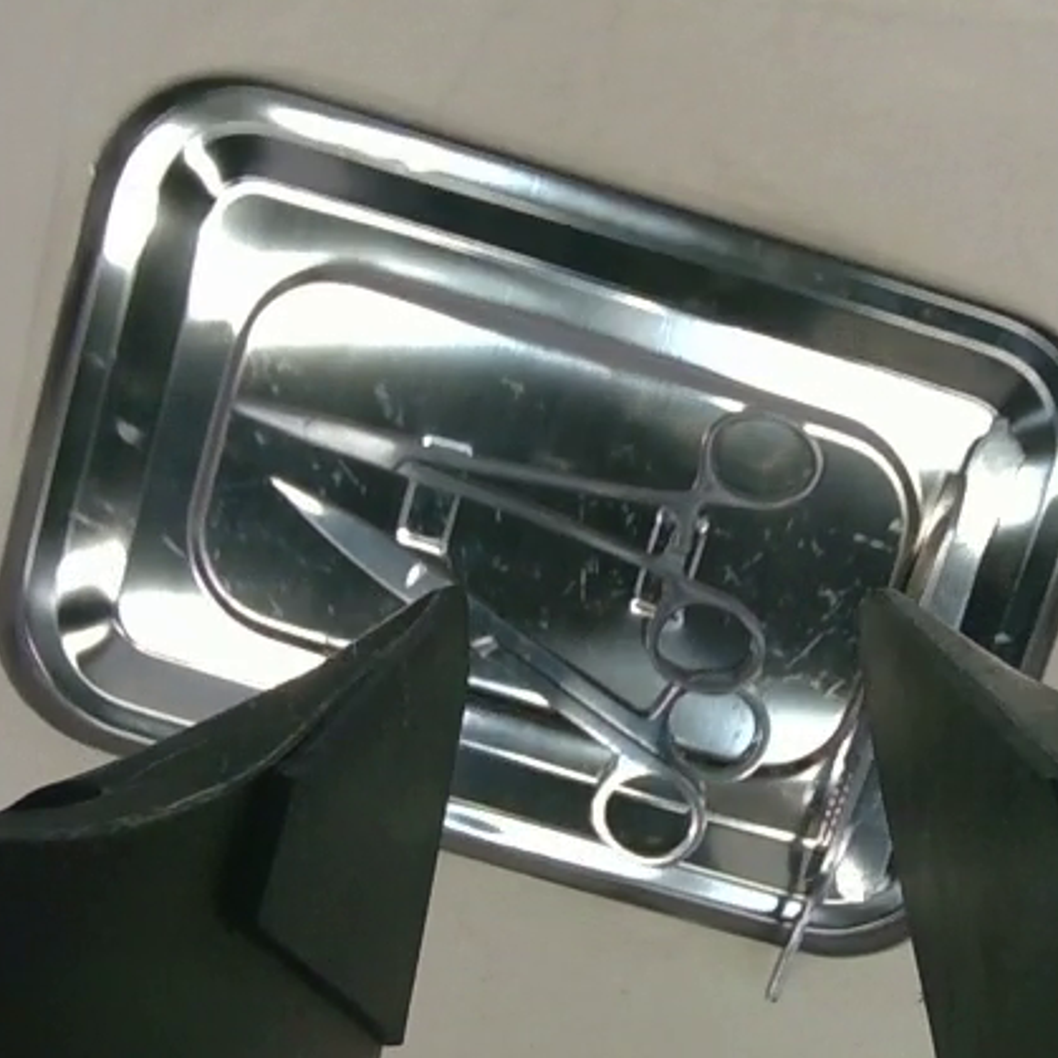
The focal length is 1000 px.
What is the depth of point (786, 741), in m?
0.247
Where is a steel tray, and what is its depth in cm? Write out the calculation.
Position in the image: (289, 251)
Edge pixels: (447, 838), (638, 200)
Apparent size = sqrt((638 - 447)^2 + (838 - 200)^2) = 666 px
Real size ≈ 16.3 cm
Distance = focal length * real size / apparent size = 1000 * 16.3 / 666 = 24.5 cm
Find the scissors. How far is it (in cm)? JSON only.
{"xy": [743, 438], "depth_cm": 24.0}
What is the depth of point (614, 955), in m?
0.254
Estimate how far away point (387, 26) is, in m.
0.230
